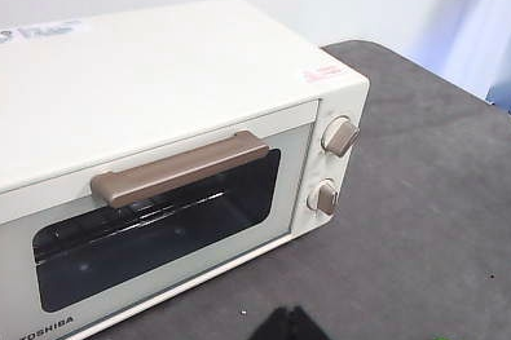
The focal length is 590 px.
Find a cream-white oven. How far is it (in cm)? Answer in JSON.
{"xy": [89, 166], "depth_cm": 38.5}
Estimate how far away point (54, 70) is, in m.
0.463
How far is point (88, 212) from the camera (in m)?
0.410
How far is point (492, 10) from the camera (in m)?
1.462
